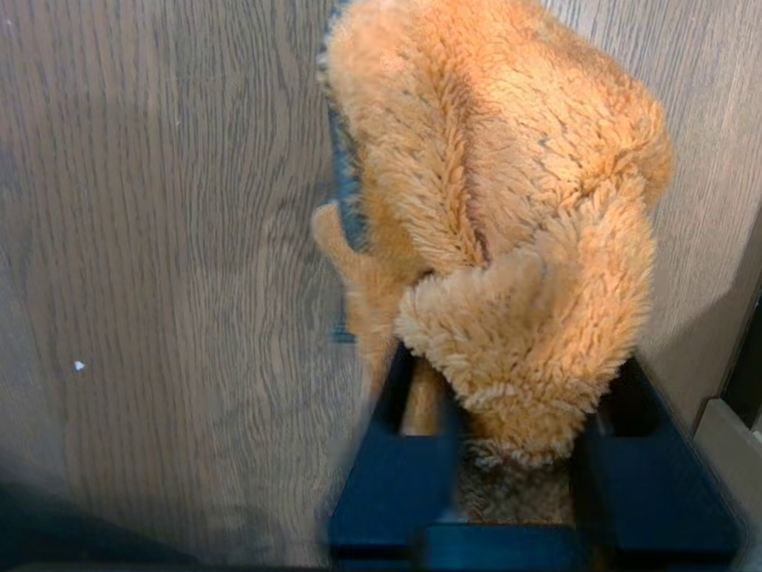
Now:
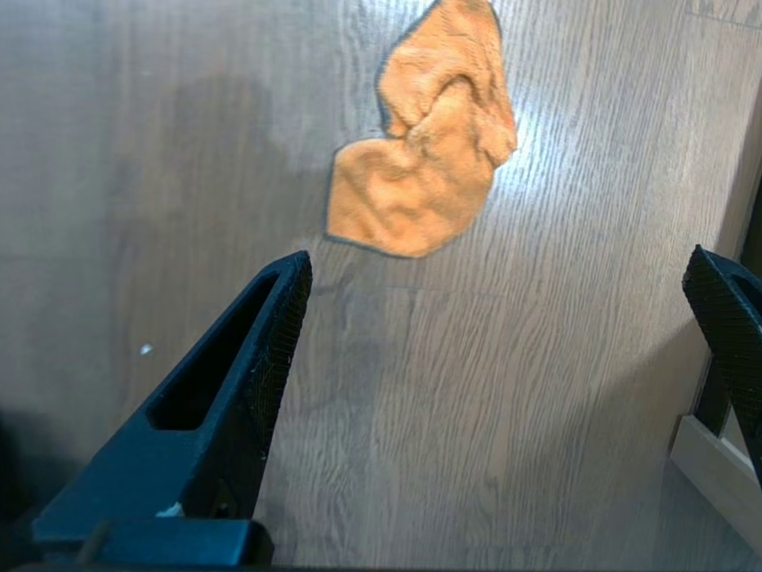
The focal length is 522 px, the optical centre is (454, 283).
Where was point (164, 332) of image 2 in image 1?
[97, 346]
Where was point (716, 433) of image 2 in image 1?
[749, 424]
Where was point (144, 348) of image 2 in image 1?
[78, 364]
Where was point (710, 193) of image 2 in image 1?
[757, 142]
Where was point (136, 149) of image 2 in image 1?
[16, 127]
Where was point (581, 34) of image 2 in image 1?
out of view
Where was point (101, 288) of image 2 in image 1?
[11, 300]
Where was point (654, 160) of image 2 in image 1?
[688, 104]
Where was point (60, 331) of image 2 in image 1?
out of view
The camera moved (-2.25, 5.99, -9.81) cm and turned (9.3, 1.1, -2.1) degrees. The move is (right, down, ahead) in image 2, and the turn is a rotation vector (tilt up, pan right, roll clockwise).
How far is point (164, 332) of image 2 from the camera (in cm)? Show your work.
Same point in image 1: (97, 346)
Lens distortion: small
Without the rotation = (97, 346) rotated by (-9.3, -1.1, 2.1) degrees = (67, 422)
Shift in x = 67 - 164 = -97 px
Pixels from centre = 67 - 454 = -387 px
Depth = (focal length * move right - pixels from centre * move ahead) / shift = (522 * (-2.25) - (-387) * (-9.81)) / (-97) = (-1174.5 - 3796.47) / (-97) = -4970.97 / (-97) = 51.2 cm
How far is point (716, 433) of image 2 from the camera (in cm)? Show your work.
Same point in image 1: (749, 424)
Lens distortion: small
Without the rotation = (749, 424) rotated by (-9.3, -1.1, 2.1) degrees = (746, 529)
Shift in y = 529 - 433 = 96 px
Pixels from centre = 529 - 283 = 246 px
Depth = (focal length * move down - pixels from centre * move ahead) / shift = (522 * 5.99 - 246 * (-9.81)) / 96 = (3126.78 - (-2413.26)) / 96 = 5540.04 / 96 = 57.7 cm
